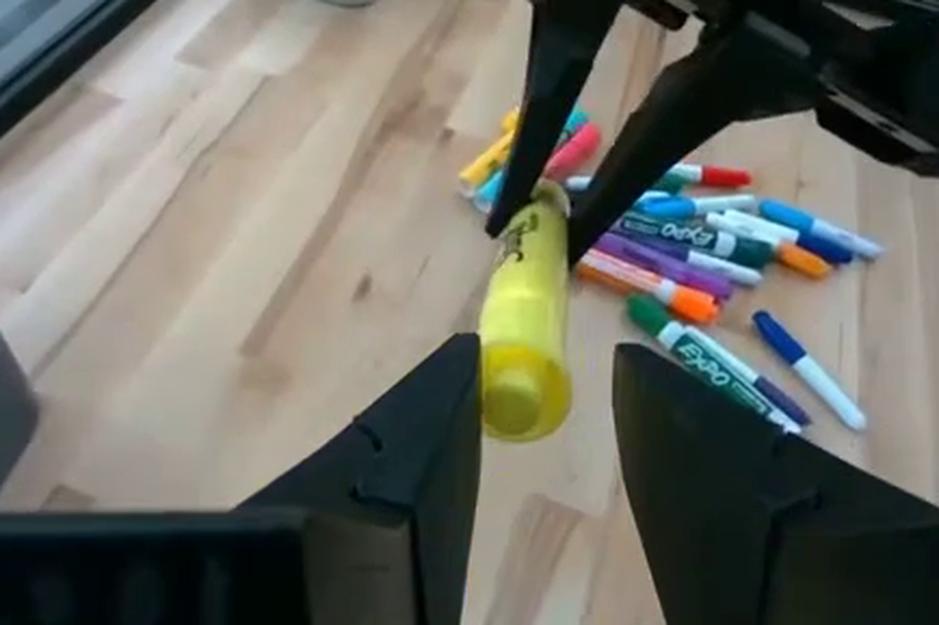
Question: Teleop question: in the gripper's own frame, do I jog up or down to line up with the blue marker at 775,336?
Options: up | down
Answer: down

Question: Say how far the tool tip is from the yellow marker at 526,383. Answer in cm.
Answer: 0.4 cm

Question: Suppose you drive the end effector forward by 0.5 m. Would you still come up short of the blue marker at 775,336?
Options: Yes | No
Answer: No

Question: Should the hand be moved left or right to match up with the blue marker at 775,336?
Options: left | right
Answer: right

